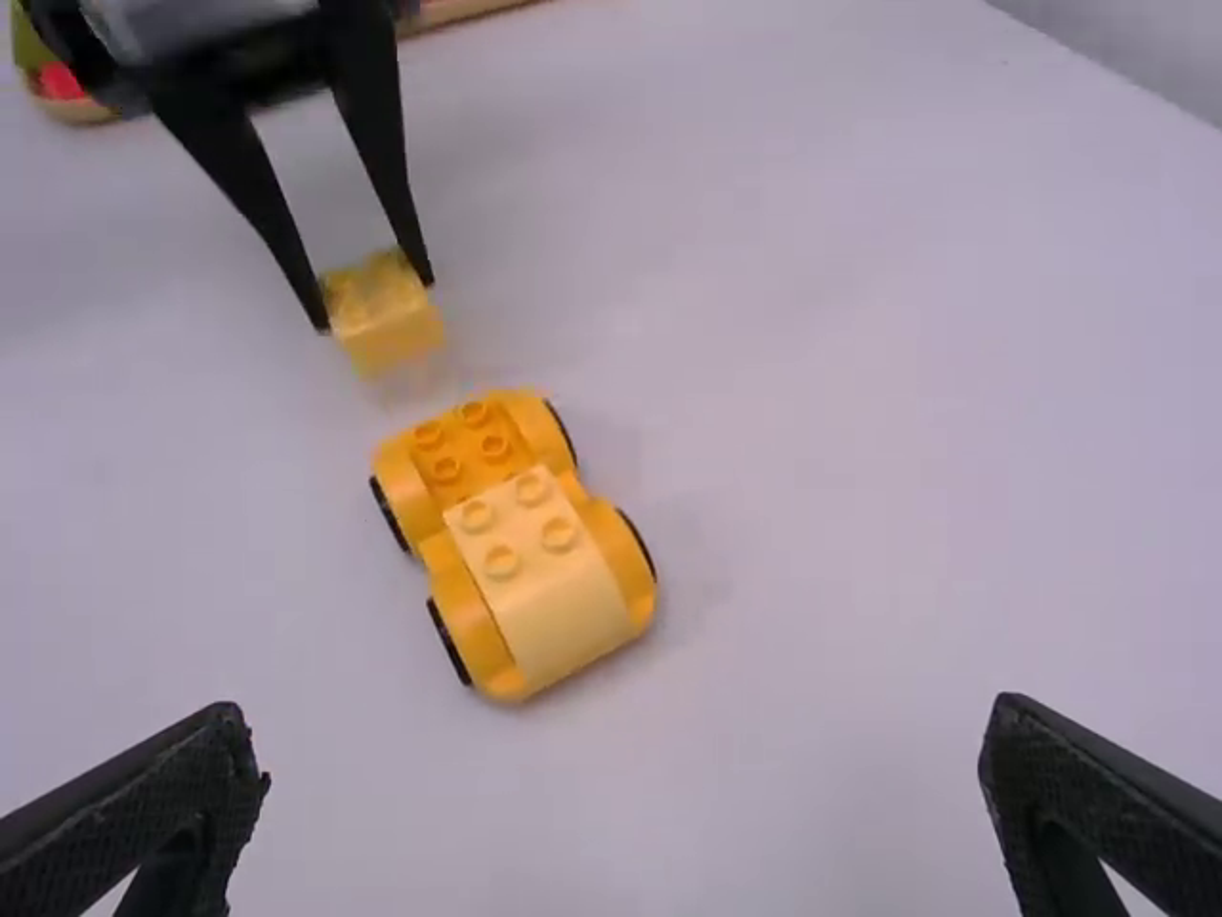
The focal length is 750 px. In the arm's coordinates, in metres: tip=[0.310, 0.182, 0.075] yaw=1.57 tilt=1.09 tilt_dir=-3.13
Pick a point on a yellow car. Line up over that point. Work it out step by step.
Yellow car: pixel (541, 572)
Going straight down, the gripper lands at: (633, 875)
Gap right in the image ~ -0.021 m
Gap up in the image ~ 0.063 m
Image right, in the arm's axes = (cos(yaw), sin(yaw)) = (cos(1.57), sin(1.57)) = (0.001, 1.000)
Image up, in the arm's axes = (-sin(yaw), cos(yaw)) = (-1.000, 0.001)
Move = gap right * image right + gap up * image up = -0.021 * (0.001, 1.000) + 0.063 * (-1.000, 0.001) = (-0.063, -0.021) m
Target = tip + move = (0.310, 0.182) + (-0.063, -0.021) = (0.247, 0.161) m
Length of the move = sqrt((-0.063)**2 + (-0.021)**2) = 0.066 m
Lined up to begin with (within 0.02 m)? 0.066 >= 0.02, so no
